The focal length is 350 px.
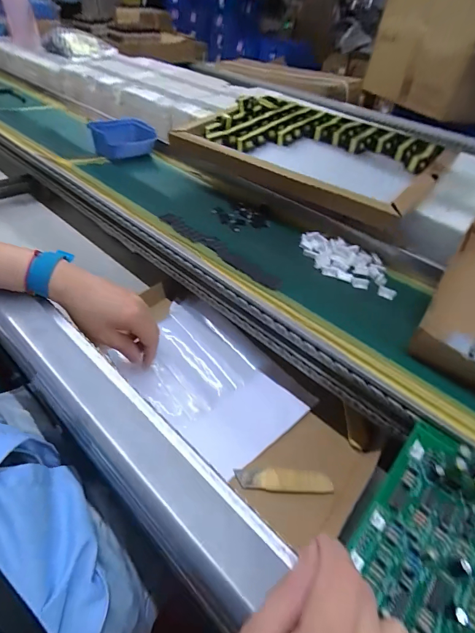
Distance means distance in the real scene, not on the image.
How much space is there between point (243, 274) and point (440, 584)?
1.049 feet

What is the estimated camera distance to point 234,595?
7.76 inches

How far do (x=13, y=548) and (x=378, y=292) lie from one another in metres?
0.447

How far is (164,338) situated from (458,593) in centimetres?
37.5

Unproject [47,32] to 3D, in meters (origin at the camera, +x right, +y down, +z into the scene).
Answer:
(-0.643, -0.963, 1.173)

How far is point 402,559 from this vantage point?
225 millimetres

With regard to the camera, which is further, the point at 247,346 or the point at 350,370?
the point at 247,346

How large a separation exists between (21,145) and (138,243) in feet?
1.249

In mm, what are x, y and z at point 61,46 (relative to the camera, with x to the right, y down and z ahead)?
(-548, -843, 1080)

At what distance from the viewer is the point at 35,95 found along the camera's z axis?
3.043 feet

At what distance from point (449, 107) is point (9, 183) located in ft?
4.691

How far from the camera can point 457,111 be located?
4.171 feet

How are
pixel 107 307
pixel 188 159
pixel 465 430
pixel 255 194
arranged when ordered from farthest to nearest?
pixel 188 159, pixel 255 194, pixel 107 307, pixel 465 430

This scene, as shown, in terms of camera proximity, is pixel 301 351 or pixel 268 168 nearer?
pixel 301 351

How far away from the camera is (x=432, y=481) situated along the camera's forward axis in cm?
26.6

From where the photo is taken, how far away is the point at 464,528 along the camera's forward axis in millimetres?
242

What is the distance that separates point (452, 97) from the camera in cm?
120.5

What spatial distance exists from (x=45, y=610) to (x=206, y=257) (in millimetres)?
369

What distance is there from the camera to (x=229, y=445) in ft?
1.216

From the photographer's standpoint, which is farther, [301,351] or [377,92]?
[377,92]

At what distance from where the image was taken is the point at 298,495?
1.127 ft

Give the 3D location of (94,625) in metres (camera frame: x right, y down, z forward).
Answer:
(-0.117, 0.254, 0.285)

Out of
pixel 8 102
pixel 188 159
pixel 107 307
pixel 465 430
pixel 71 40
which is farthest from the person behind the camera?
pixel 71 40
